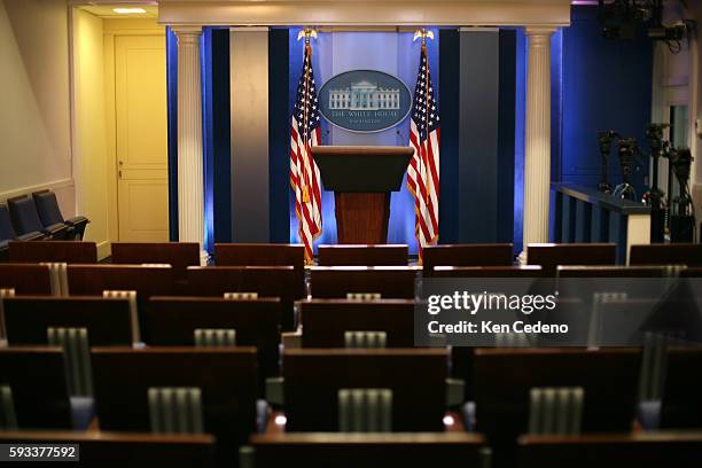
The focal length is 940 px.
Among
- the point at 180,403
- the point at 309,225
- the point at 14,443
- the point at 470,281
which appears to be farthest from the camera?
the point at 309,225

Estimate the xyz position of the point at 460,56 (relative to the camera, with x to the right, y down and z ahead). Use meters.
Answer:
(1.23, -1.99, 10.60)

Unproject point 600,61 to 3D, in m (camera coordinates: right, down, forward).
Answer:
(2.85, -1.97, 10.76)

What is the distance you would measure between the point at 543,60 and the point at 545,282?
5641mm

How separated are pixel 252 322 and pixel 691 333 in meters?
1.90

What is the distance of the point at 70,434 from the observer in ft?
7.22

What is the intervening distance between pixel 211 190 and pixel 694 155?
537cm

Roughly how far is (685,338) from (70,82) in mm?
8140

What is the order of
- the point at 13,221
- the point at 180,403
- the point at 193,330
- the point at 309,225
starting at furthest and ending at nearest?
the point at 309,225 → the point at 13,221 → the point at 193,330 → the point at 180,403

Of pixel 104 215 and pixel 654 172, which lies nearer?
pixel 654 172

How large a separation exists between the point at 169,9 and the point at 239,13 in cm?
72

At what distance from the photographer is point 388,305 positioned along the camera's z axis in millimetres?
3684

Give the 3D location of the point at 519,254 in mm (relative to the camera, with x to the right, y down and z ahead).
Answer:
(1923, 230, 10781)

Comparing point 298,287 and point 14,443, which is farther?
point 298,287

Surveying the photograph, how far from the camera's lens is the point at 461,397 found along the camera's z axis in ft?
12.1

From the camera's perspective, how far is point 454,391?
3.69 meters

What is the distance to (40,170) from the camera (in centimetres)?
964

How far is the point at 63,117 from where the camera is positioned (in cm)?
1031

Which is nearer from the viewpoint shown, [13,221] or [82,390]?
[82,390]

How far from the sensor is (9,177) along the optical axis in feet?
29.0

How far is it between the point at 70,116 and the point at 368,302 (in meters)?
7.68

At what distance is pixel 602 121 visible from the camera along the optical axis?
10.8 m

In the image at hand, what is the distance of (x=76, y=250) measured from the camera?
232 inches
